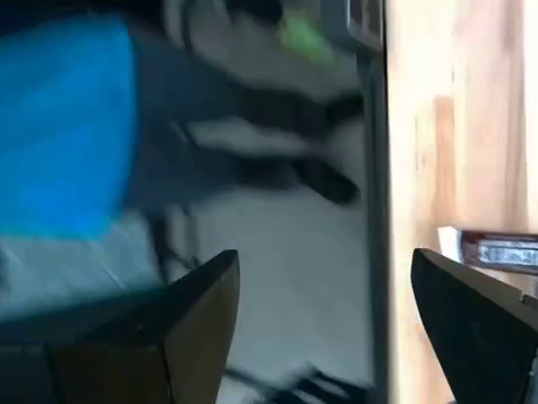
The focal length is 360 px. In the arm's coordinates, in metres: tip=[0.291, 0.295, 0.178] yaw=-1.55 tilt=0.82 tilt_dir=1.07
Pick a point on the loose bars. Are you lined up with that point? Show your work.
Loose bars: at (513, 251)
Going straight down, the gripper lands at: (493, 234)
Gap right in the picture ≈ 0.012 m
Gap up in the picture ≈ -0.010 m
Picture right, in the arm's axes = (cos(yaw), sin(yaw)) = (cos(-1.55), sin(-1.55)) = (0.021, -1.000)
Picture up, in the arm's axes = (-sin(yaw), cos(yaw)) = (1.000, 0.021)
Move = gap right · picture right + gap up · picture up = 0.012 · (0.021, -1.000) + (-0.010) · (1.000, 0.021) = (-0.010, -0.012) m
Target = tip + move = (0.291, 0.295) + (-0.010, -0.012) = (0.281, 0.283) m
Length of the move = √((-0.010)² + (-0.012)²) = 0.016 m
Lined up (within 0.02 m)? 0.016 < 0.02, so yes
